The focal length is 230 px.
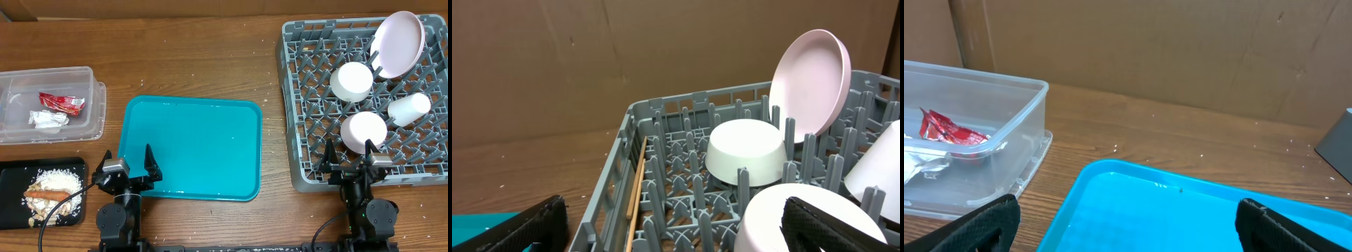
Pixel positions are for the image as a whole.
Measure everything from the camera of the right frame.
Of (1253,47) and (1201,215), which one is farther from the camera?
(1253,47)

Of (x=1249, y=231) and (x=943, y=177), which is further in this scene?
(x=943, y=177)

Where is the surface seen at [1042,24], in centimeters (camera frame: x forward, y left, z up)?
(55.9, 21.4, 25.2)

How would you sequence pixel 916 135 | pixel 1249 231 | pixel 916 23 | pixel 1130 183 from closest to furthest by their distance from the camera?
pixel 1249 231
pixel 1130 183
pixel 916 135
pixel 916 23

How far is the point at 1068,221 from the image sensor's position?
259mm

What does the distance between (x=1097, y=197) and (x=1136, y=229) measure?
0.066 m

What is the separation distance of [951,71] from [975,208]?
0.229m

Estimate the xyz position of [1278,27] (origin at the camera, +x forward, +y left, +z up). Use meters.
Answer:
(0.501, -0.334, 0.221)

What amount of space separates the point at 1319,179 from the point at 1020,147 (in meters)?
0.492

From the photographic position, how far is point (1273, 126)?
56.2 cm

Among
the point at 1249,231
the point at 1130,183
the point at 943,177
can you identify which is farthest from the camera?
the point at 1130,183

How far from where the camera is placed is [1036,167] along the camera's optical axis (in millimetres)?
326

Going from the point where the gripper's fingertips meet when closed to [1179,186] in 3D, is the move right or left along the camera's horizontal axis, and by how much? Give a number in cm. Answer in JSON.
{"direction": "right", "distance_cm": 7.5}

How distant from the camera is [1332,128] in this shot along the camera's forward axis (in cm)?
45.6

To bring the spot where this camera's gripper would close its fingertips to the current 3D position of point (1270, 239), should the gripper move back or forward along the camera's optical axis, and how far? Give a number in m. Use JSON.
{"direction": "back", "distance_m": 0.021}

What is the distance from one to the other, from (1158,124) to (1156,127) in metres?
0.021

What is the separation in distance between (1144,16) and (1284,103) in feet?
1.381

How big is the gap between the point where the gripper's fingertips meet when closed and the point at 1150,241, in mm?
186

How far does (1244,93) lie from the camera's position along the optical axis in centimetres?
58.5

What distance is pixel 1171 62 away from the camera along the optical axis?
0.567 metres

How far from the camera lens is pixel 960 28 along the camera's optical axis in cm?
59.0

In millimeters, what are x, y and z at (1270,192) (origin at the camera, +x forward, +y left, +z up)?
(351, -222, -103)

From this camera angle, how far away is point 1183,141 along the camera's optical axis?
452mm

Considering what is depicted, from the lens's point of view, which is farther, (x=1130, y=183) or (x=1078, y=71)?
(x=1078, y=71)

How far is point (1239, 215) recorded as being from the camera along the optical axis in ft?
0.308

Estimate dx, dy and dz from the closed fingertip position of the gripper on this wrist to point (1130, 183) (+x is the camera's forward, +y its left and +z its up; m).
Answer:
(0.232, -0.003, -0.048)

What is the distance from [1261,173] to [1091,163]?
293 mm
